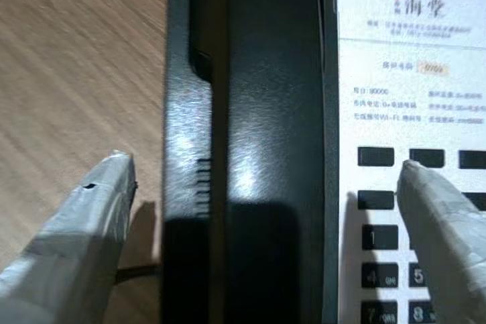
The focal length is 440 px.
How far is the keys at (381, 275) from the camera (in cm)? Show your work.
Physical size: about 1.6 cm
Edges: (361, 275), (397, 275)
Size in the image = 397 - 361 = 36 px
Depth = focal length * physical size / size in the image = 440 * 1.6 / 36 = 19.6 cm
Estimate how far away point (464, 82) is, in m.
0.199
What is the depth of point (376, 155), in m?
0.190
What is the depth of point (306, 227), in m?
0.150
